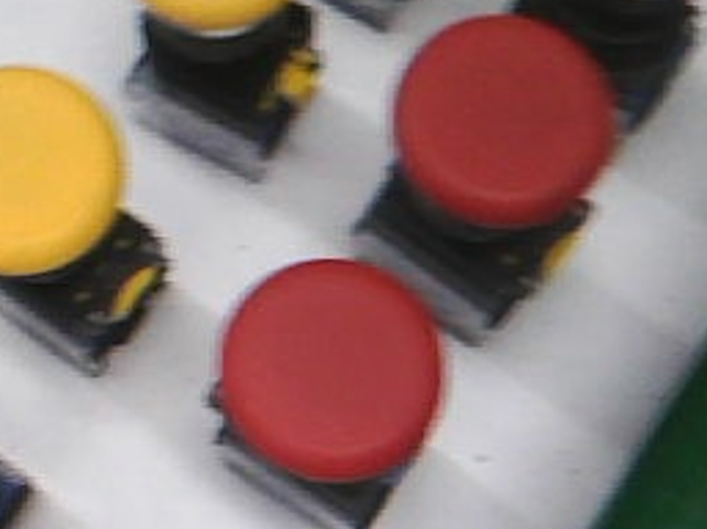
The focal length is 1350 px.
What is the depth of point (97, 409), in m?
0.301
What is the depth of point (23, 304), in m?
0.274
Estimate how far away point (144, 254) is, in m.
0.268
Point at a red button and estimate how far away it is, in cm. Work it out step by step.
Pixel: (331, 370)
Edge pixels: (221, 370), (441, 370)
Size in pixels = 441 - 221 = 220 px
Actual size ≈ 3.6 cm
Depth = focal length · actual size / size in pixels = 1350 · 3.6 / 220 = 22.1 cm
